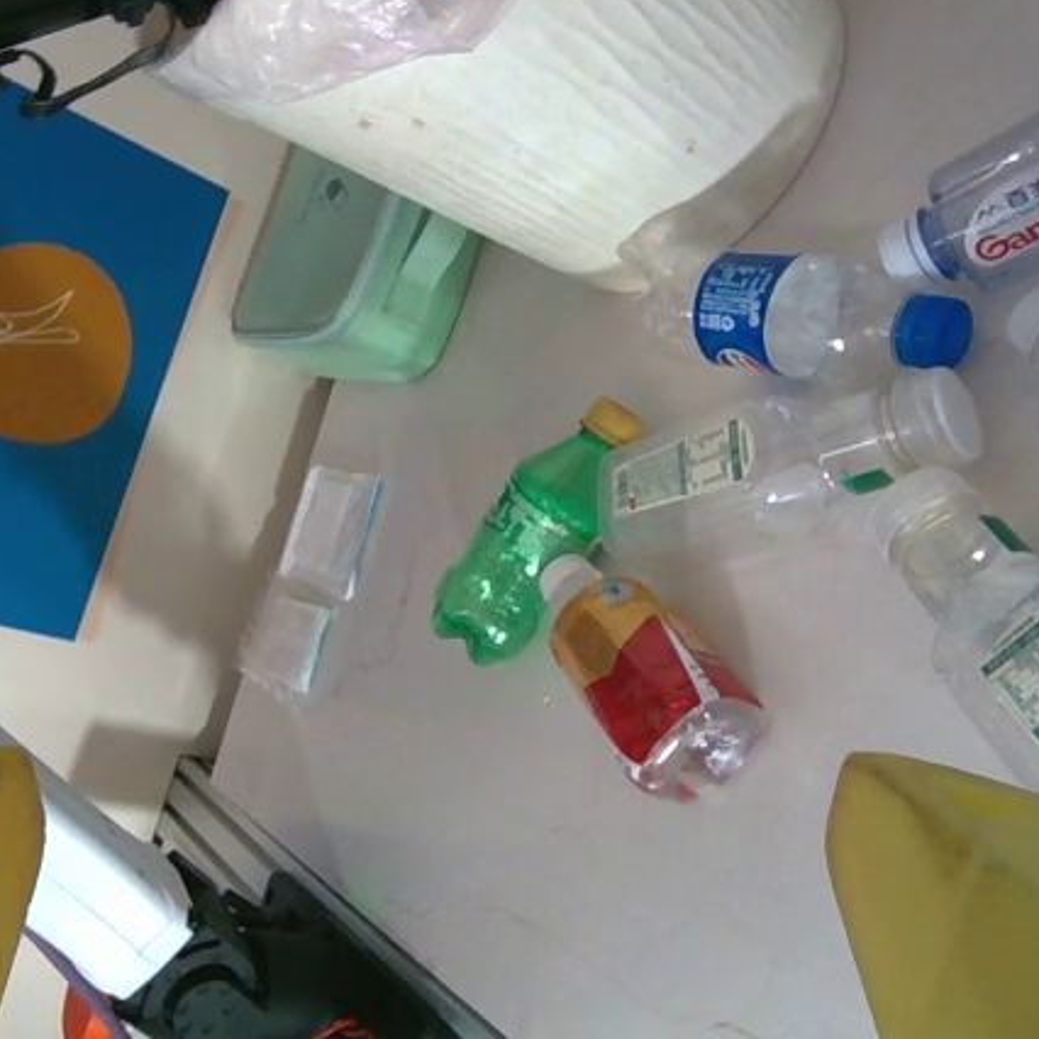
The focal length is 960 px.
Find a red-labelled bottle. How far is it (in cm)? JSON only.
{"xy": [654, 693], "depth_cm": 40.3}
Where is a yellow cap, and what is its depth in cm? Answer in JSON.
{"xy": [615, 423], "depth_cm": 50.2}
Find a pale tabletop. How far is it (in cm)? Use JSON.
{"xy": [452, 847], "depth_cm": 55.3}
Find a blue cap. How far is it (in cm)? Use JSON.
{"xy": [935, 330], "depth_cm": 38.5}
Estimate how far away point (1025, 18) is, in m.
0.431
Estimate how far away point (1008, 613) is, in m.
0.307
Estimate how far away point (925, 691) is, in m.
0.371
